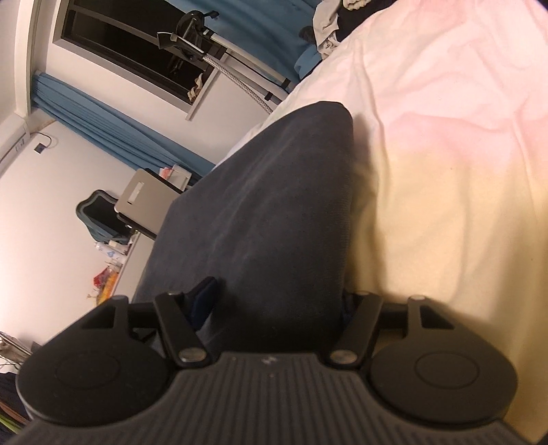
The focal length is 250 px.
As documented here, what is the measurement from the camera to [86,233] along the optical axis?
1.494 meters

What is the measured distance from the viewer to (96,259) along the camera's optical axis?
1472mm

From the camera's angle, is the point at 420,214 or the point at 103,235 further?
the point at 103,235

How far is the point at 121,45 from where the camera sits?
4.118ft

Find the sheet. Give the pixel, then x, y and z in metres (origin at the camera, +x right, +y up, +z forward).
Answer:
[445,171], at (0.089, 0.026, 0.105)

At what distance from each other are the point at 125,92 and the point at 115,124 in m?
0.275

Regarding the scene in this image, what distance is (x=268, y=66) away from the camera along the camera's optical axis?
95.7 centimetres

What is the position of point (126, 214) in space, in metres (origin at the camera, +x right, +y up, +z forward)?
(-0.717, 0.044, 1.137)

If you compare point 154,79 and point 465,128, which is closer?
point 465,128

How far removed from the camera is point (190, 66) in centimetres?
143.9

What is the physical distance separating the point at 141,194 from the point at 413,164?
1345mm

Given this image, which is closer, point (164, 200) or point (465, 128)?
point (465, 128)

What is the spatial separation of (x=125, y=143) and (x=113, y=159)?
215mm

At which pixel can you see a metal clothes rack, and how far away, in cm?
(219, 65), 97.6 cm

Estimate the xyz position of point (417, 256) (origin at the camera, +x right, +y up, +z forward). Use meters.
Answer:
(0.068, -0.015, 0.103)

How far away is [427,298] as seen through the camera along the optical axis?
3.58 inches

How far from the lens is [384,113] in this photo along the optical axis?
0.554 feet

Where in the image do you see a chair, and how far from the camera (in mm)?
(99, 219), 1578 mm

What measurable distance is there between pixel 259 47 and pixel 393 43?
3.699 feet

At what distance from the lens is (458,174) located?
3.81 inches
